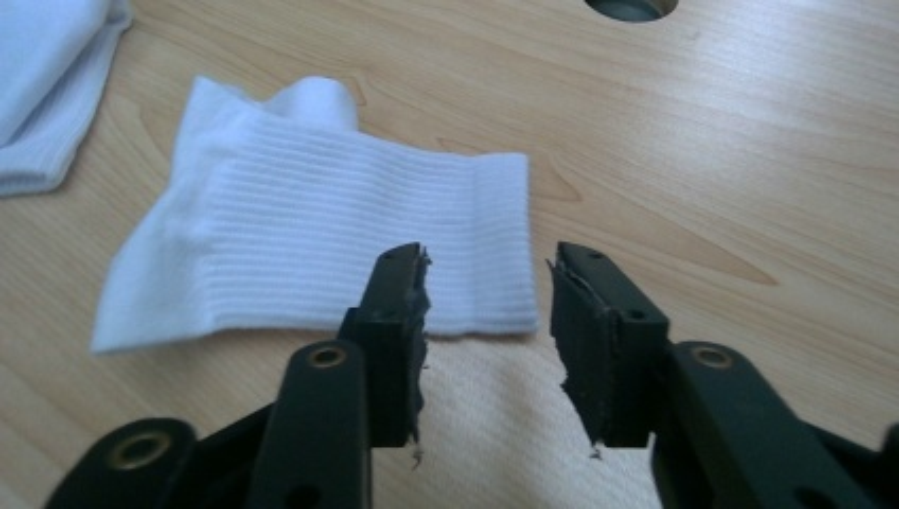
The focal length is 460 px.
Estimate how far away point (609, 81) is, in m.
0.205
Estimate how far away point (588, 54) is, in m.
0.213
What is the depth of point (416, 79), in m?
0.207
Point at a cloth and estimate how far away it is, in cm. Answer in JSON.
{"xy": [297, 196], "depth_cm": 15.2}
